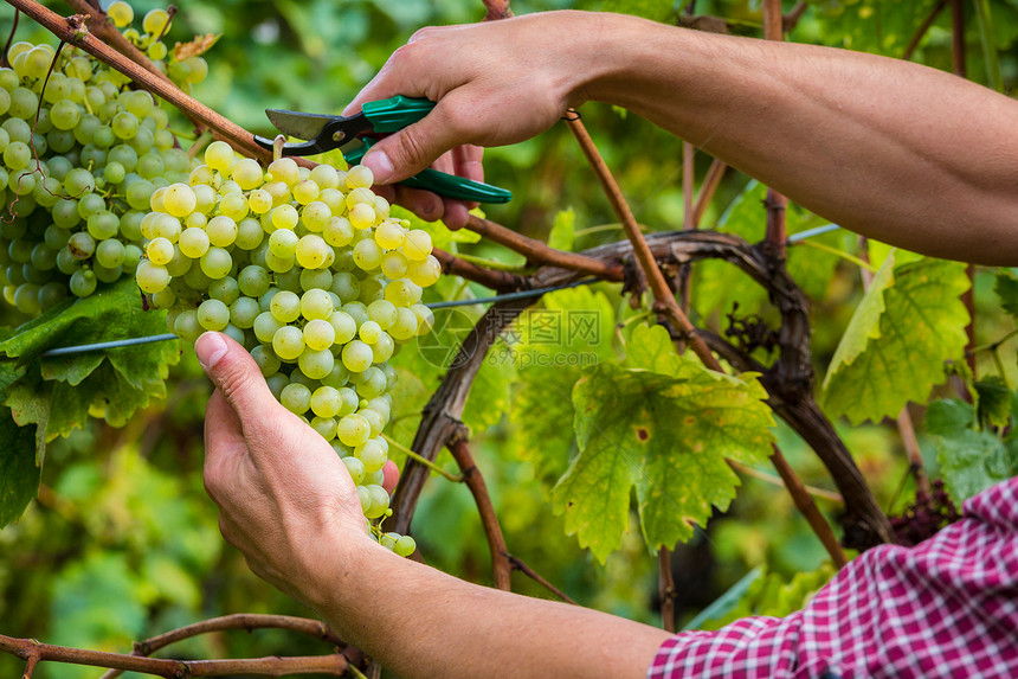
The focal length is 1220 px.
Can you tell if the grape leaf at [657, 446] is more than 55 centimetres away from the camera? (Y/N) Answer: Y
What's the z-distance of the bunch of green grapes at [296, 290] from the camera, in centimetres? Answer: about 51.7 centimetres
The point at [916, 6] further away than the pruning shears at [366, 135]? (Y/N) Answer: Y
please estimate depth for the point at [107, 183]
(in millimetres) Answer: about 589 millimetres
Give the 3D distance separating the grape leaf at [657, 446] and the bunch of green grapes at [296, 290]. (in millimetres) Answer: about 263 millimetres
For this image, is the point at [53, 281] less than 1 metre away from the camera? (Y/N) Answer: Y
